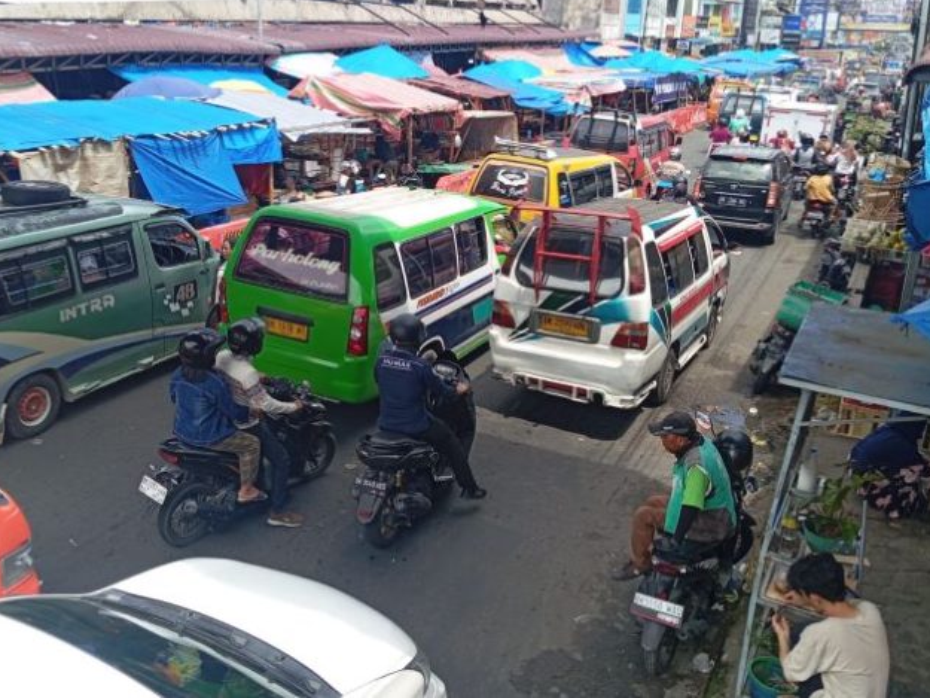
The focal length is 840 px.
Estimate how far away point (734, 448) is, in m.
5.605
